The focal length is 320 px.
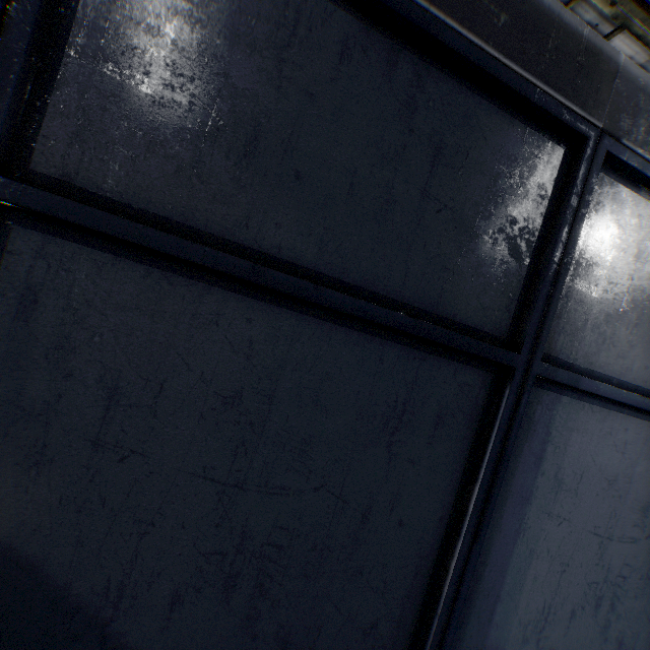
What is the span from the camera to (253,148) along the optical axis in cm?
108

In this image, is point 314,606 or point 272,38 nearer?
point 272,38

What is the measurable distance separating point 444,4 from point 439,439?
164 centimetres

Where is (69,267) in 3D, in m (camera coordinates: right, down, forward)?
(-0.76, -0.17, 0.97)

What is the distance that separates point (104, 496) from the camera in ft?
3.43

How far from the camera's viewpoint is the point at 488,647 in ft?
5.16

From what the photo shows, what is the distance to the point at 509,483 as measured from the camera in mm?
1515

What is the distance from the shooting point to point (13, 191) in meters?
0.87

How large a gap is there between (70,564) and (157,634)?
401mm

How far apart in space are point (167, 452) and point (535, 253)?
168cm

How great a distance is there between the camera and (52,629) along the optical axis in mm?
1040

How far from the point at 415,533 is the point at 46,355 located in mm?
1523

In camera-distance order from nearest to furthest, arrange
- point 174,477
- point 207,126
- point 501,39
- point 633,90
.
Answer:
point 207,126 < point 174,477 < point 501,39 < point 633,90

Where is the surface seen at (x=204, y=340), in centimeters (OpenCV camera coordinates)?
(-40, 5, 109)

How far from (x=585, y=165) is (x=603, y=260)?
461 millimetres

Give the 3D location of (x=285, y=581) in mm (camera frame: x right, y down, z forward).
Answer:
(-150, 985, 1248)

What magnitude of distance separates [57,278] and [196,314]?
1.30ft

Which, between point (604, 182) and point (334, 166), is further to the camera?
point (604, 182)

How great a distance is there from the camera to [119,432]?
104cm

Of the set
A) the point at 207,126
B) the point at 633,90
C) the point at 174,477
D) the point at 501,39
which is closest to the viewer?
the point at 207,126

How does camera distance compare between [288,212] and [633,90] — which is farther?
[633,90]

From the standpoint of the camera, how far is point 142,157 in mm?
992

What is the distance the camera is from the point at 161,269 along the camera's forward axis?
1.03 m
